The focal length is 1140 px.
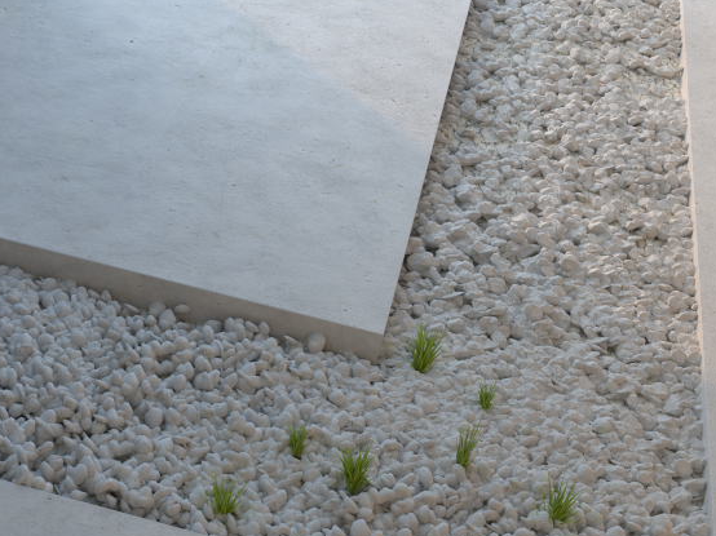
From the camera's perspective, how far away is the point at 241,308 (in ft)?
9.41

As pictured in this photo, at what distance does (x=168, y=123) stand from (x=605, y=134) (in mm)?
1503

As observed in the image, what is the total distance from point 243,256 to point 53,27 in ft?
4.22

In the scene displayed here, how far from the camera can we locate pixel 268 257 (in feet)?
9.86

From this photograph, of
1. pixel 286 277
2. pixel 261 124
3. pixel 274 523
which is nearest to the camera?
pixel 274 523

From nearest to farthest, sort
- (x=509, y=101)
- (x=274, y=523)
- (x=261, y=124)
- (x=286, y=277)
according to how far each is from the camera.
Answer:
1. (x=274, y=523)
2. (x=286, y=277)
3. (x=261, y=124)
4. (x=509, y=101)

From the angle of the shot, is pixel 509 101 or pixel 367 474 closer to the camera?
pixel 367 474

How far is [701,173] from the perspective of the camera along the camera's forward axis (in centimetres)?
385

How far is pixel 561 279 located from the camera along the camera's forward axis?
128 inches

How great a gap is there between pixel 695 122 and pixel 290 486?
229cm

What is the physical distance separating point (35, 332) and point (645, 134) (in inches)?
89.4

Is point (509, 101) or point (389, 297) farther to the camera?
point (509, 101)

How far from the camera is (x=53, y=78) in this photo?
353 cm

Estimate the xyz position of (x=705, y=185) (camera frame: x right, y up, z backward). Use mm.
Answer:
(1101, 255, -3796)

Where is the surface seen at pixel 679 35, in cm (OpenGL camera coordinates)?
(125, 90, -472)

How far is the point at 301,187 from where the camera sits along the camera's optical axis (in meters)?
3.29

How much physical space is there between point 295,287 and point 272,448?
0.51 metres

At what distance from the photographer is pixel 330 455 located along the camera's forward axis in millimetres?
2595

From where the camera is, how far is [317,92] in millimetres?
3727

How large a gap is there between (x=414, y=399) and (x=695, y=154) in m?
1.66

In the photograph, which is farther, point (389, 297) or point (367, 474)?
point (389, 297)

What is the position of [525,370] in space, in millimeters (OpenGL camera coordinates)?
(427, -264, -2956)

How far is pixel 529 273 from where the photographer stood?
327 centimetres
